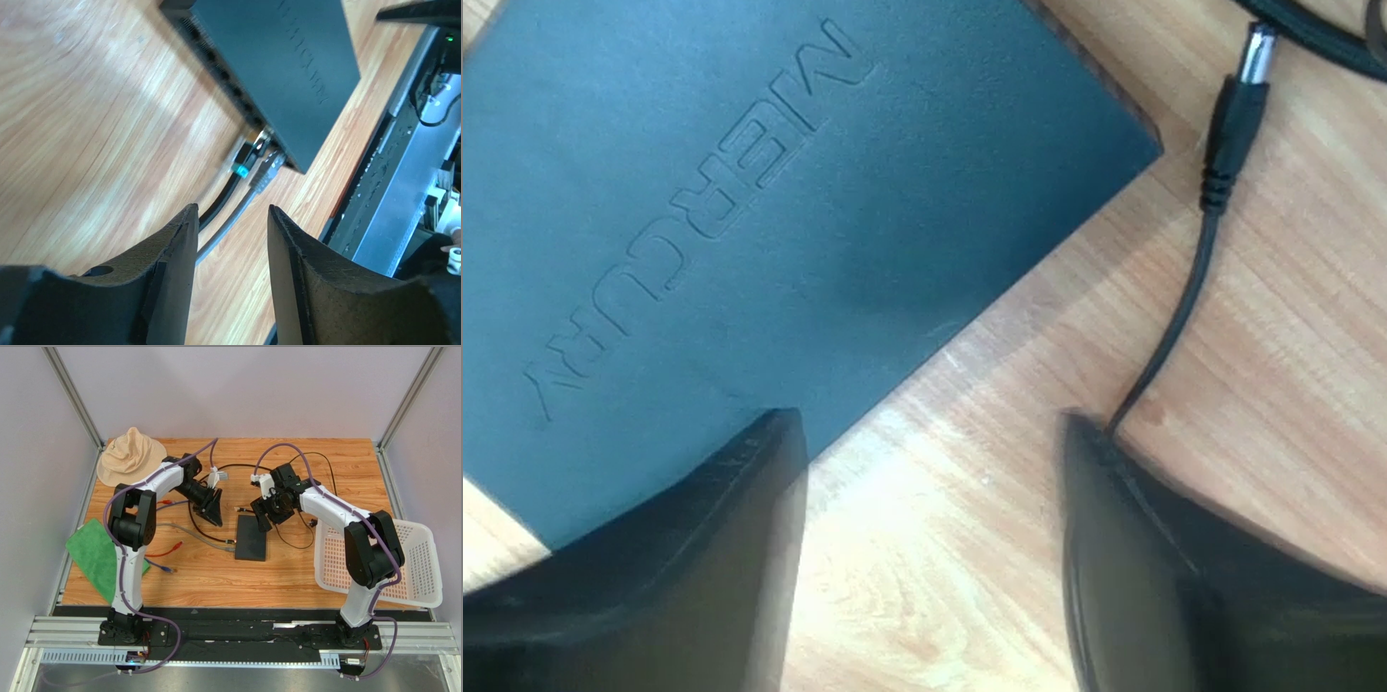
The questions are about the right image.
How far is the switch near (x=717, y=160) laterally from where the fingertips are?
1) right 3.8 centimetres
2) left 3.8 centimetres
2
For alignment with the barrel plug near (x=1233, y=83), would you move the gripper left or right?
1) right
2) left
1
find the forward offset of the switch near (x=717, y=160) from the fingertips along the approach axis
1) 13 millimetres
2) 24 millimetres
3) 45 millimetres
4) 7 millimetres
3
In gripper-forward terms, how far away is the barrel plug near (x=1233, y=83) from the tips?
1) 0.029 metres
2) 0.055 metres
2
